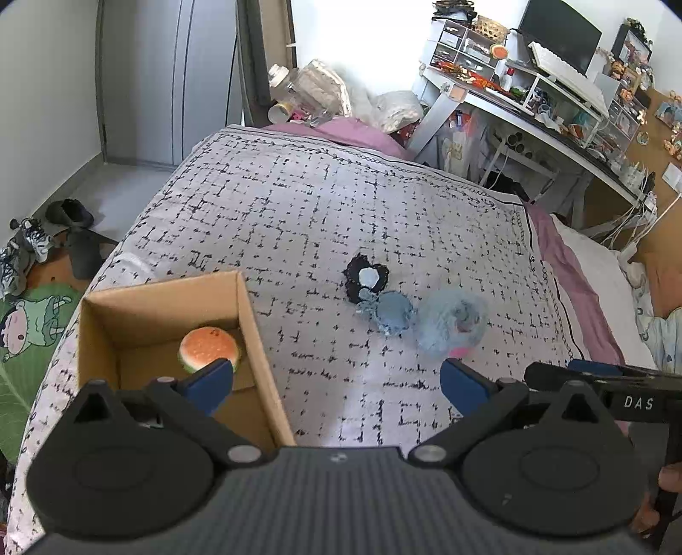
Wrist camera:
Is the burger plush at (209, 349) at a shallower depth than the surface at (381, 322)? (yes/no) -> yes
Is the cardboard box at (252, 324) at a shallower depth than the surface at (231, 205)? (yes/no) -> yes
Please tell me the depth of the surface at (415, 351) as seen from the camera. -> Maybe 0.37m.
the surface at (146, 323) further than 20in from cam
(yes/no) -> no
